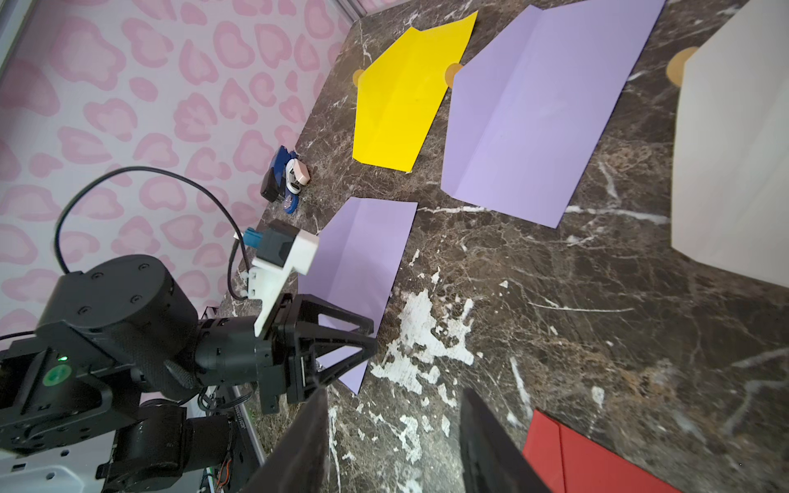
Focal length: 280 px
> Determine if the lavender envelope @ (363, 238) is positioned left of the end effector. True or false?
True
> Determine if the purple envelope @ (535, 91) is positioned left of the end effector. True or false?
False
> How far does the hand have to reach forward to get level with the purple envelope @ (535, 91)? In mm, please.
259mm
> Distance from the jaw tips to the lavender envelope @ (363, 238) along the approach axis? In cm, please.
28.5cm
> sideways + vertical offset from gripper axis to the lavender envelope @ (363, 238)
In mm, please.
Left by 42mm, down by 74mm
